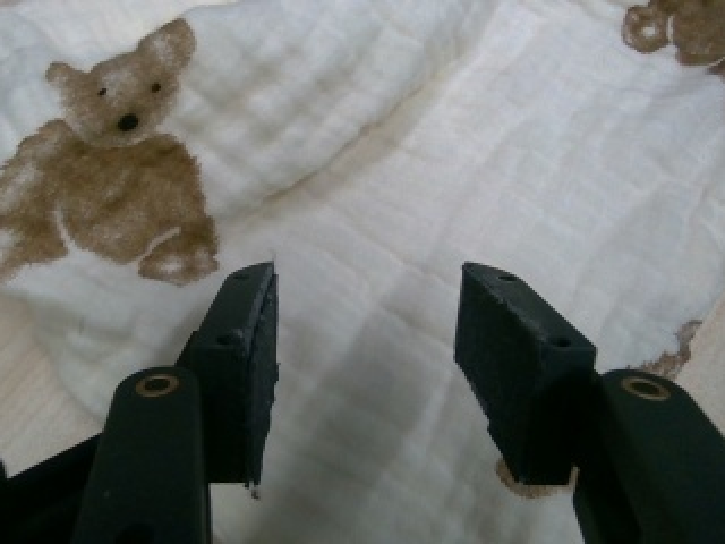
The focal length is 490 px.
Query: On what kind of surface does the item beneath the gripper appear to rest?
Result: It appears to rest on a light, wood-toned surface.
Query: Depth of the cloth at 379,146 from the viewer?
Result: 15.1 centimetres.
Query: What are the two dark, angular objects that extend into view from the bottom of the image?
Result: They are the black jaws of a gripper.
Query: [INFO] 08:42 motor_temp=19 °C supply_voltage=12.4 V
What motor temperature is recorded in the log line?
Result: The recorded motor temperature is 19 °C.
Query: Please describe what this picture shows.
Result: The picture shows two black gripper jaws above a white cloth printed with brown bears, which is spread over a light wood-toned surface.
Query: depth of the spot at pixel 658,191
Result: 15.7 centimetres.
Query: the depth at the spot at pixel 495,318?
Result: 8.6 centimetres.
